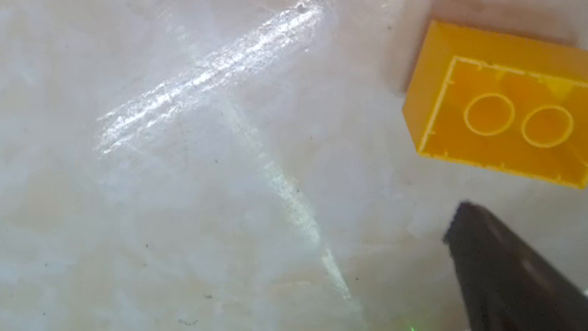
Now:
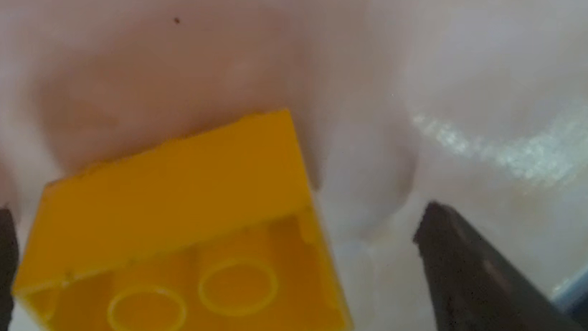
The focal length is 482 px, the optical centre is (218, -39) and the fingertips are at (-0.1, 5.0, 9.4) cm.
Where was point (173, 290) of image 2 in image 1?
[515, 107]
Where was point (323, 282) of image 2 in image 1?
out of view
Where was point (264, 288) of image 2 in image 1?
[559, 134]
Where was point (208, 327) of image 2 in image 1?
[510, 142]
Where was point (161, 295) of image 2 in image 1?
[507, 106]
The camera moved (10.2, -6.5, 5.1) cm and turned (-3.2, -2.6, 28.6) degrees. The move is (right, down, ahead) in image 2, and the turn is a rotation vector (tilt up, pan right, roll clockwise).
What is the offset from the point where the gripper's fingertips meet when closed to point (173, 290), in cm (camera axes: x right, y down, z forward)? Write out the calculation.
In image 1: (515, 107)
Lens distortion: small
Corrected for the turn = (515, 107) rotated by (3.2, 2.6, -28.6) degrees = (572, -85)
Parallax in x = 572 - 173 = 399 px
Pixels from centre = 572 - 218 = 354 px
Depth = (focal length * move right - pixels from centre * move ahead) / parallax = (482 * 10.2 - 354 * 5.1) / 399 = (4916.4 - 1805.4) / 399 = 3111 / 399 = 7.8 cm
Right of the camera: about -0.7 cm
Down from the camera: about 5.0 cm
From the fingertips = (right, down, depth) - fingertips = (-0.7, 5.0, 7.8) - (-0.1, 5.0, 9.4) = (-0.6, 0.0, -1.6) cm
Would the fingertips close on that exact spot? yes
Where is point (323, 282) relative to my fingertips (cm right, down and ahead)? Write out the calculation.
In image 1: out of view, so can't triangulate
Depth: about 7.8 cm
Right of the camera: about 1.7 cm
Down from the camera: about 4.9 cm
From the fingertips = (right, down, depth) - fingertips = (1.7, 4.9, 7.8) - (-0.1, 5.0, 9.4) = (1.8, -0.1, -1.6) cm
Would the fingertips close on that exact spot? yes
